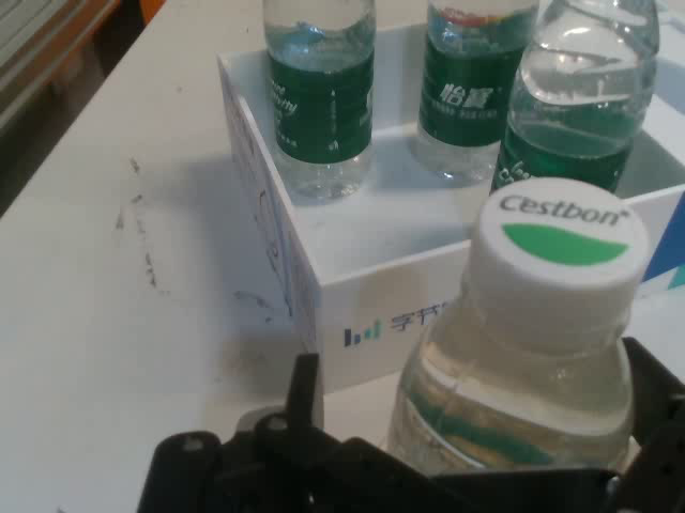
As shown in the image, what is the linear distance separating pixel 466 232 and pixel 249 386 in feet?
0.532

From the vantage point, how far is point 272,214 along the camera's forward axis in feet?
1.082

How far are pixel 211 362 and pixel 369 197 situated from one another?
0.152 metres

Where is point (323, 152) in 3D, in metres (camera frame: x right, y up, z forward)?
(-0.012, 0.061, 0.380)

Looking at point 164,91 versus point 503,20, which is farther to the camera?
point 164,91

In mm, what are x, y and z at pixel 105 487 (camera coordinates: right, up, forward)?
(-103, -101, 283)

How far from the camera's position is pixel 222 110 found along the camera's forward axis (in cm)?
49.2

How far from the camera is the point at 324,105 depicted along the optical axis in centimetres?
35.7

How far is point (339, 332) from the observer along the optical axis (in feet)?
0.939

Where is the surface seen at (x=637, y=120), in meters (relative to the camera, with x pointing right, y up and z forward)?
(0.129, 0.060, 0.287)

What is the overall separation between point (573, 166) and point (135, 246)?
249 mm

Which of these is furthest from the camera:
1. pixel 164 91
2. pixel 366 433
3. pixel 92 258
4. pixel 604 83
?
pixel 164 91

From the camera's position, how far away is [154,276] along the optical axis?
0.371 m

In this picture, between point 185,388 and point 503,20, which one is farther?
point 503,20

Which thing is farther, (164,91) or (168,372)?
(164,91)

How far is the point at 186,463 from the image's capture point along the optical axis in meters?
0.114

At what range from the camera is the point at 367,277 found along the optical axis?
0.266 metres

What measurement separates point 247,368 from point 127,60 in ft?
1.101

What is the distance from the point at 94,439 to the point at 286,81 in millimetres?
204

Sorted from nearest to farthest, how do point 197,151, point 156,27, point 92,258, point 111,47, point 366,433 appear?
point 366,433, point 92,258, point 197,151, point 156,27, point 111,47

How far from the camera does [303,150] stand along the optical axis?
0.380 metres

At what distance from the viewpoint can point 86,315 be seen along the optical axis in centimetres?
35.1

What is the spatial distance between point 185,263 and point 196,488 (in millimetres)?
282
